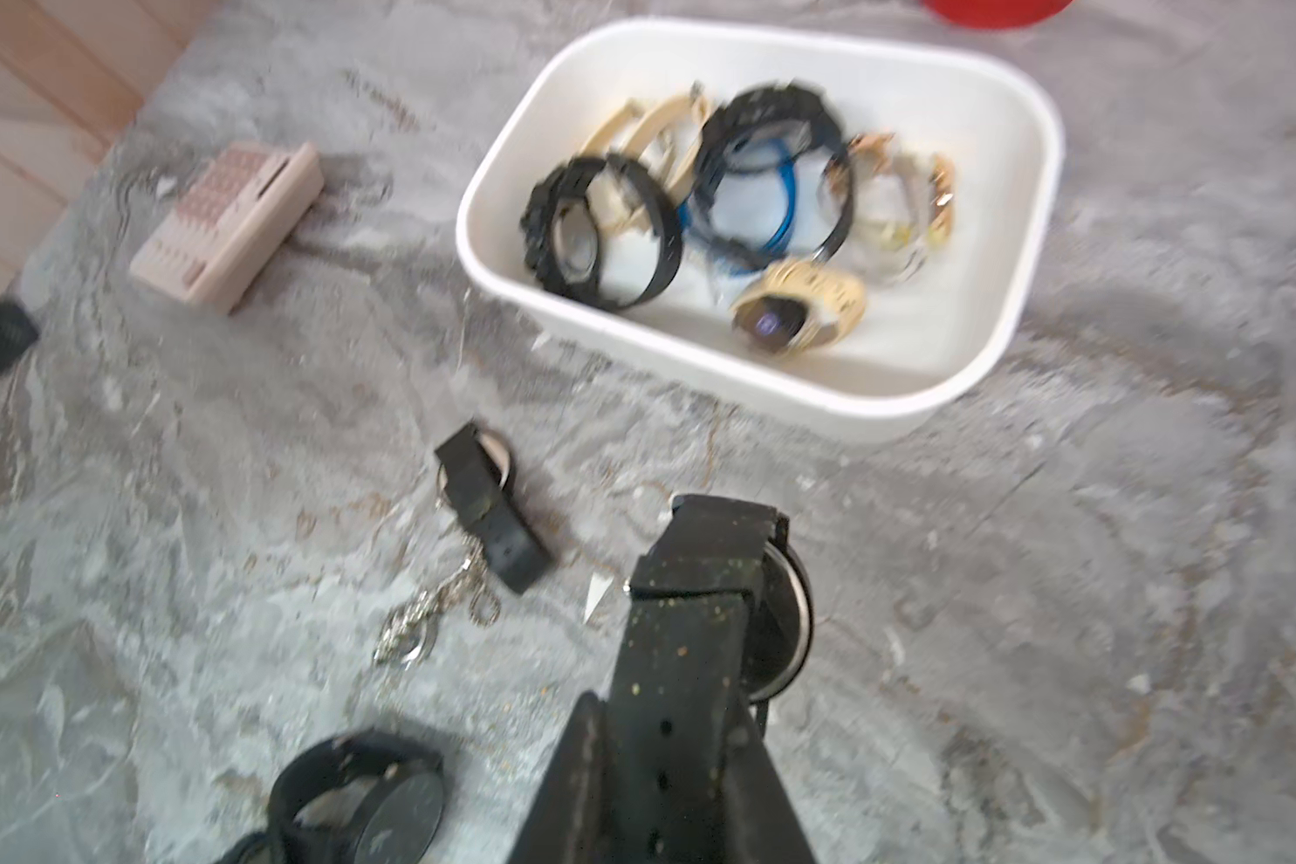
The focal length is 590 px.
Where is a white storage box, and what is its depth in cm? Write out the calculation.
Position in the image: (956, 104)
Edge pixels: (518, 106), (1027, 289)
Size in the image = sqrt((1027 - 518)**2 + (289 - 106)**2) = 541 px
True size ~ 24.9 cm
Depth = focal length * true size / size in the image = 590 * 24.9 / 541 = 27.2 cm
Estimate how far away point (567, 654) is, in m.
0.259
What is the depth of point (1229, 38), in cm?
29.8
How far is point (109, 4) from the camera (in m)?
0.529
